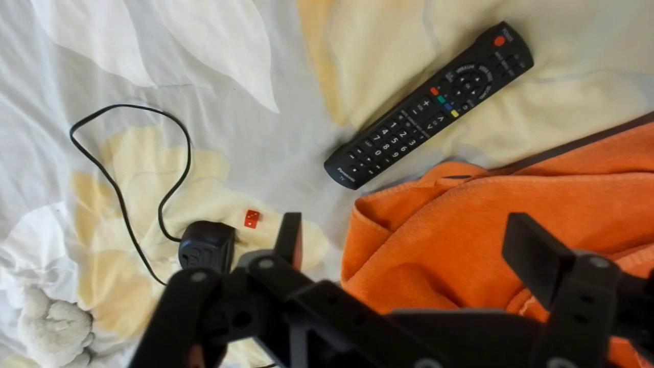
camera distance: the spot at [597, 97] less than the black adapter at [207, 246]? Yep
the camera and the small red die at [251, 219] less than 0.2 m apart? Nope
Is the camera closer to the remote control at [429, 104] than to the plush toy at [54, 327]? Yep
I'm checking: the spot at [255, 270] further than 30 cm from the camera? Nope
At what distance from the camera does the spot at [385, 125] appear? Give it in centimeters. About 35.8 cm
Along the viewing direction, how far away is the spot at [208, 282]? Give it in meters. About 0.104 m
